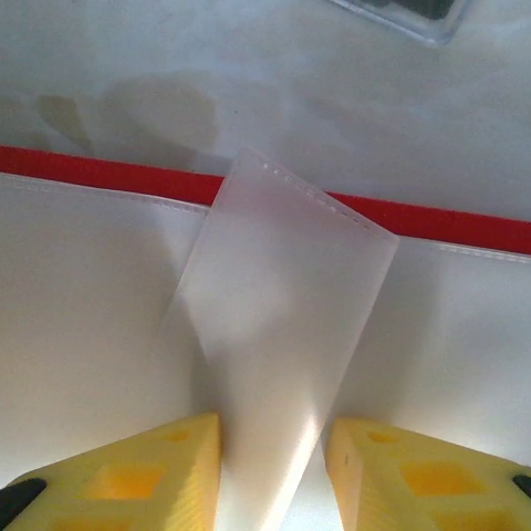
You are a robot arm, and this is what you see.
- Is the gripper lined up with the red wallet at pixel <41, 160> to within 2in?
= Nope.
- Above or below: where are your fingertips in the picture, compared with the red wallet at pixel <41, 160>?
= Below.
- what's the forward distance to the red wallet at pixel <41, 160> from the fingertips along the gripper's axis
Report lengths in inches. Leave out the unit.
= 0.9
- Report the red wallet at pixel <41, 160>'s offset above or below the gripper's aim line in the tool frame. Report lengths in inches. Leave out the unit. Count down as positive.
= -2.1
